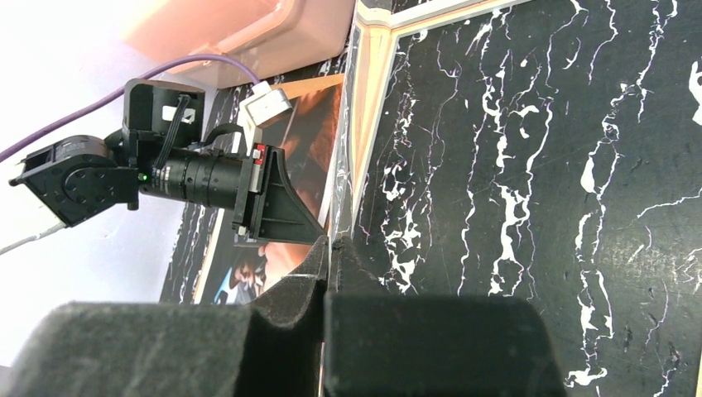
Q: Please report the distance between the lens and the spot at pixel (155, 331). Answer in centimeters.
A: 3.2 centimeters.
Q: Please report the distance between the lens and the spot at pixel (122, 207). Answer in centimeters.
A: 71.5 centimeters.
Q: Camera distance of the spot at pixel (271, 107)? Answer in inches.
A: 14.5 inches.
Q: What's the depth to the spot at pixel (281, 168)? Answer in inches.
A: 14.6 inches.
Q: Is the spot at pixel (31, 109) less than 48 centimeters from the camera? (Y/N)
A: N.
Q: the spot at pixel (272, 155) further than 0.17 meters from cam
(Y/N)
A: Y.
